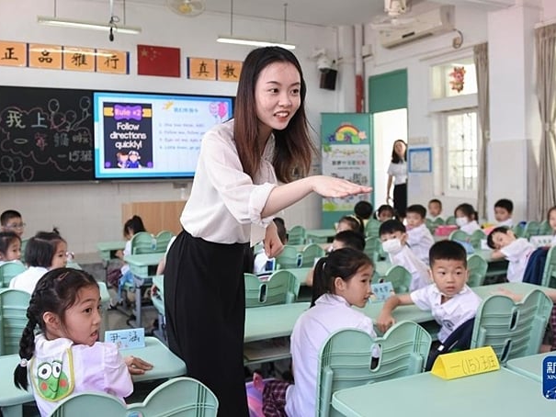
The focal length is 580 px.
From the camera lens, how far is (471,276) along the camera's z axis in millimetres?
4008

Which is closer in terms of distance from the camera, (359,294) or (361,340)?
(361,340)

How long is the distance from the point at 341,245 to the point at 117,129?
5.37 metres

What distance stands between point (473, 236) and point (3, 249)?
404 cm

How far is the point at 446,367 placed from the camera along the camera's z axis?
5.46 feet

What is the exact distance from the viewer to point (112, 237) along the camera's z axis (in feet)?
27.8

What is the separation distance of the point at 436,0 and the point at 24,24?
17.7ft

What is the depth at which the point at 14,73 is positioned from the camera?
304 inches

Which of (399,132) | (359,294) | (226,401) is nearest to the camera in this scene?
(226,401)

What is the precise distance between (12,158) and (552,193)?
6.90 m

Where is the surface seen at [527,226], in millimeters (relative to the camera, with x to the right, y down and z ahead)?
(2588, 186, 6140)

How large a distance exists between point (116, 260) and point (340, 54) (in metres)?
5.74

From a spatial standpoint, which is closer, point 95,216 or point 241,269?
point 241,269

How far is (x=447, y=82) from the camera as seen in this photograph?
30.3ft

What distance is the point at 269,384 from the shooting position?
236 cm

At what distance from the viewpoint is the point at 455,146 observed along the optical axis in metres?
9.15

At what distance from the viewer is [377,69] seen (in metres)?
10.1

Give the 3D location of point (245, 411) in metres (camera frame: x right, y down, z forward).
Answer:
(-0.09, 0.57, 1.64)

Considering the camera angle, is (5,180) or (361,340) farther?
(5,180)

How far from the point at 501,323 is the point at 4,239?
336 cm

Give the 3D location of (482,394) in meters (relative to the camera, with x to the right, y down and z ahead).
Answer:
(0.54, 0.49, 1.56)

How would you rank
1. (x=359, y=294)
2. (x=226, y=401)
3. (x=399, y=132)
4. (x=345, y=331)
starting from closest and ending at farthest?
(x=226, y=401) → (x=345, y=331) → (x=359, y=294) → (x=399, y=132)

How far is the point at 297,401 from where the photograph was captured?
7.10 feet
